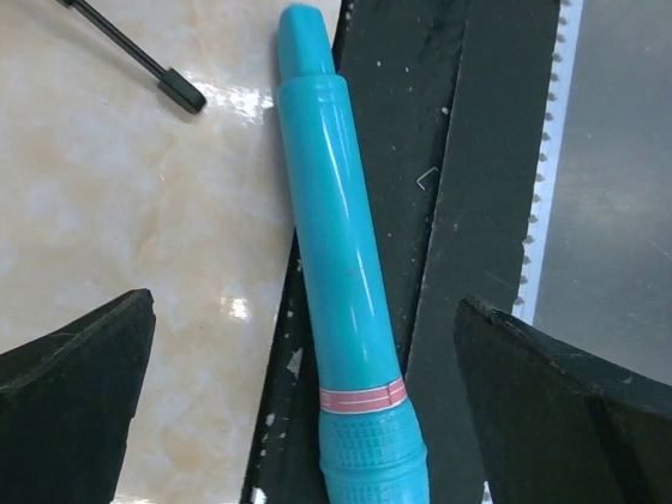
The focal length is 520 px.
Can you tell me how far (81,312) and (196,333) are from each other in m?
0.049

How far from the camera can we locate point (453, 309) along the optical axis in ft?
0.845

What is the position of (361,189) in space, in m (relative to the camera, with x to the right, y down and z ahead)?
(0.010, -0.027, 0.221)

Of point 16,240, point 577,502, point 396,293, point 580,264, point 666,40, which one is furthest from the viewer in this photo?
point 666,40

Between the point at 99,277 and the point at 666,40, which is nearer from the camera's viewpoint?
the point at 99,277

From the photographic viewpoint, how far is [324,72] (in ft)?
0.722

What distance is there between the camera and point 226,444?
0.760 ft

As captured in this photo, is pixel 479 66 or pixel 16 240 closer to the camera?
pixel 16 240

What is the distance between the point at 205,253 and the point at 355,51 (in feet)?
0.396

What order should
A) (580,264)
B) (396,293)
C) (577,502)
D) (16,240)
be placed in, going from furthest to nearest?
(580,264) → (396,293) → (16,240) → (577,502)

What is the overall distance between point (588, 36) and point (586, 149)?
0.062 metres

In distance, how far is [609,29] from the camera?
0.959 ft

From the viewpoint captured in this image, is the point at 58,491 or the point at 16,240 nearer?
the point at 58,491

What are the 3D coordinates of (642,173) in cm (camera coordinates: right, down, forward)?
(16.9, -4.4, 29.7)

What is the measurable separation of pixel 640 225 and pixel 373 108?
0.165 meters

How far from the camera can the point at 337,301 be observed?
0.214 metres

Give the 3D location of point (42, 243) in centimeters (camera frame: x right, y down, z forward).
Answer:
(-12.4, -0.4, 20.9)

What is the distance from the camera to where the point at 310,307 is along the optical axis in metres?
0.222

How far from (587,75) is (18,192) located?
29.0 cm

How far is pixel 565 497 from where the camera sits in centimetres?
9.0

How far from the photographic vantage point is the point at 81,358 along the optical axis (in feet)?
0.325

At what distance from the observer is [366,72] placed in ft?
0.823

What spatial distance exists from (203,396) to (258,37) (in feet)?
0.546
